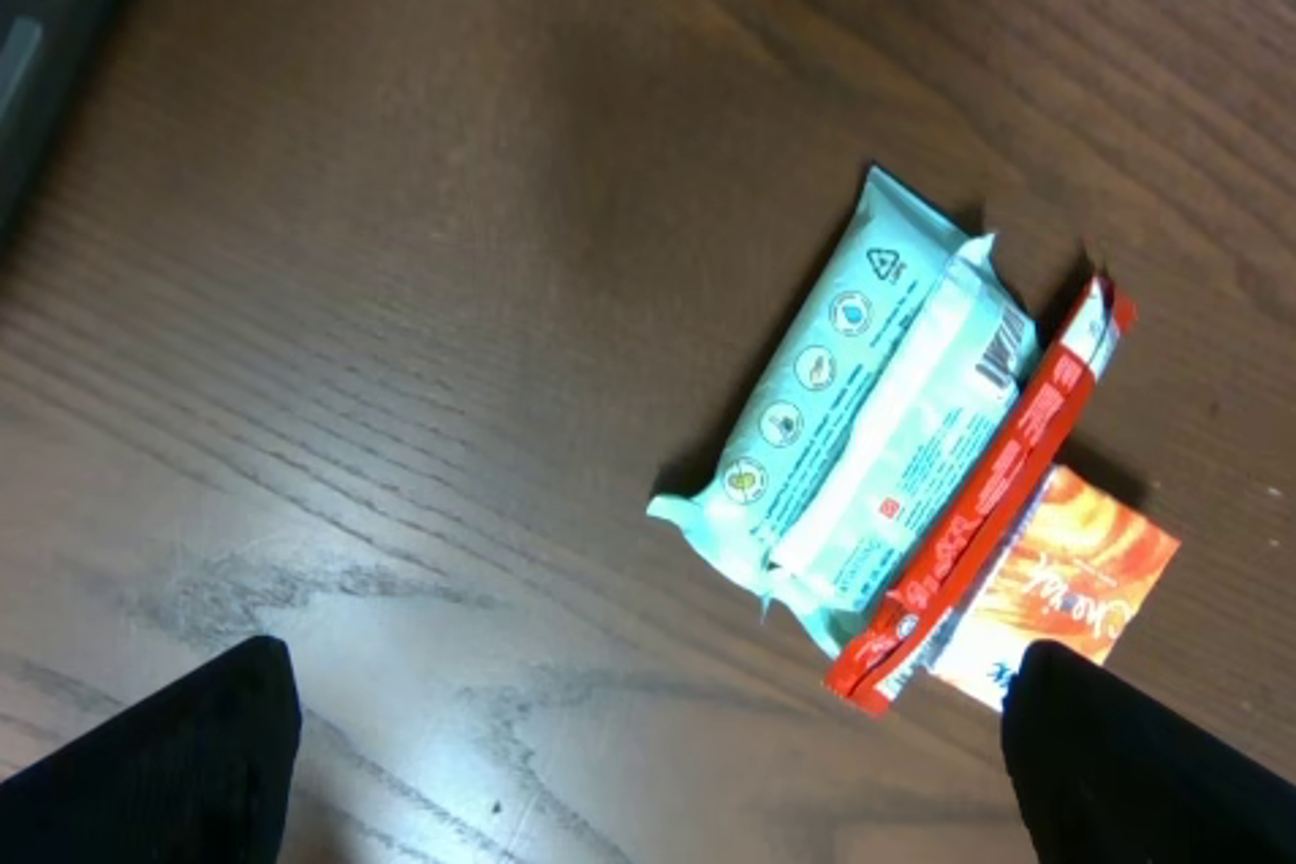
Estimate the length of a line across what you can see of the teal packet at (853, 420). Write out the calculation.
True size ~ 12.3 cm
Opposite edges: (744, 585), (974, 239)
Apparent size = sqrt((974 - 744)**2 + (585 - 239)**2) = 415 px
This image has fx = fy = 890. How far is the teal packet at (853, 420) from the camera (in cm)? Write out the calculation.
Distance from the camera = focal length * true size / apparent size = 890 * 12.3 / 415 = 26.4 cm
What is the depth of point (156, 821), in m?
0.072
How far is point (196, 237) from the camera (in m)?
0.249
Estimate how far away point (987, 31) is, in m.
0.271
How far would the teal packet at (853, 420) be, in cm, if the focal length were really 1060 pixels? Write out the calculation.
Distance from the camera = focal length * true size / apparent size = 1060 * 12.3 / 415 = 31.4 cm
